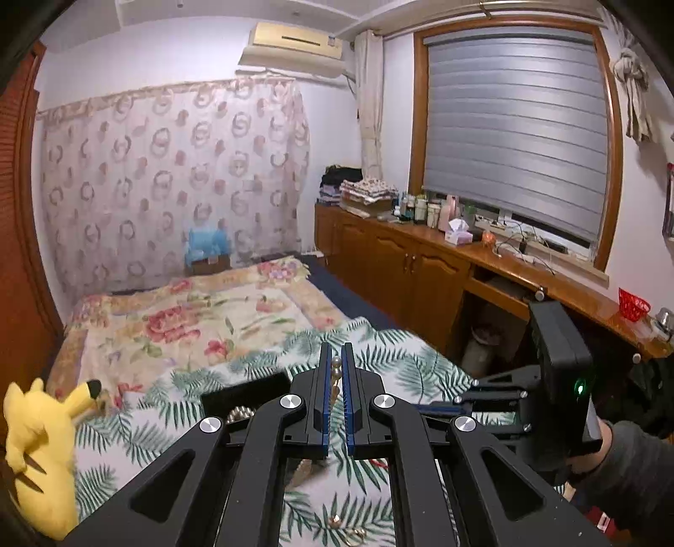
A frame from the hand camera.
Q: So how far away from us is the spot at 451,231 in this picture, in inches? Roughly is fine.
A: 53 in
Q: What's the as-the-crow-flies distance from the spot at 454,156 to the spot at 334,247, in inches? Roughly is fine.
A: 49 in
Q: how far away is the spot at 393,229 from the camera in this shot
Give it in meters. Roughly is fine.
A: 1.60 m
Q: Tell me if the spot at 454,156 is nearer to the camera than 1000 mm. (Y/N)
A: N
